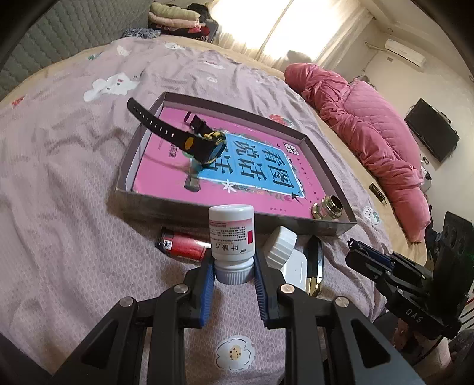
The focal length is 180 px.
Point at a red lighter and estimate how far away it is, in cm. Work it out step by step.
Pixel: (182, 244)
Edge pixels: (178, 261), (188, 234)
Span in pixels = √((188 − 178)² + (261 − 234)²) = 29 px
Physical span ≈ 2.6 cm
Distance = focal length × physical span ÷ span in pixels = 180 × 2.6 ÷ 29 = 16.1 cm
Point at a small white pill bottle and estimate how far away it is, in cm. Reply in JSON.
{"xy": [231, 237], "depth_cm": 9.8}
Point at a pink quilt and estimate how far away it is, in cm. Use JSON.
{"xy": [361, 130], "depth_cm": 62.7}
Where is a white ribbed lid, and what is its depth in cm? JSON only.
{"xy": [280, 241], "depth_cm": 15.7}
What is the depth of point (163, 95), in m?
0.238
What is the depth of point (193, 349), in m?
0.104
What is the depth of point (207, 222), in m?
0.164
